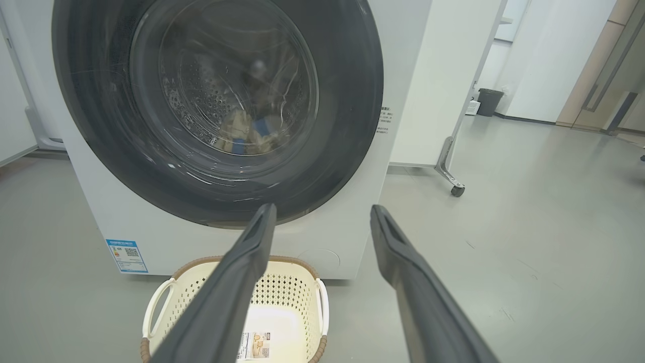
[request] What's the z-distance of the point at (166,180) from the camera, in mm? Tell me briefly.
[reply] Looking through the camera, the point at (166,180) is about 427 mm away.
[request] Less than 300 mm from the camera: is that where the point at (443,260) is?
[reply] no
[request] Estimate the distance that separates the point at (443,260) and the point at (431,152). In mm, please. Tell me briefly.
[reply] Between the point at (443,260) and the point at (431,152), the distance is 618 mm.
